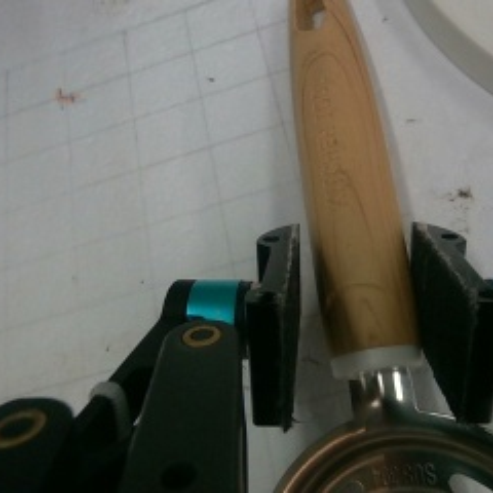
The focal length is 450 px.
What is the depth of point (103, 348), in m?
0.12
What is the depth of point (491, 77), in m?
0.12
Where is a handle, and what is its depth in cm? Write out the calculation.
Location: (350, 200)
Edge pixels: (304, 191), (392, 178)
Size in the image = √((392 - 304)² + (191 - 178)²) = 89 px
Actual size ≈ 2.1 cm
Depth = focal length · actual size / size in the image = 450 · 2.1 / 89 = 10.6 cm
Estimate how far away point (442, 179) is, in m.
0.12
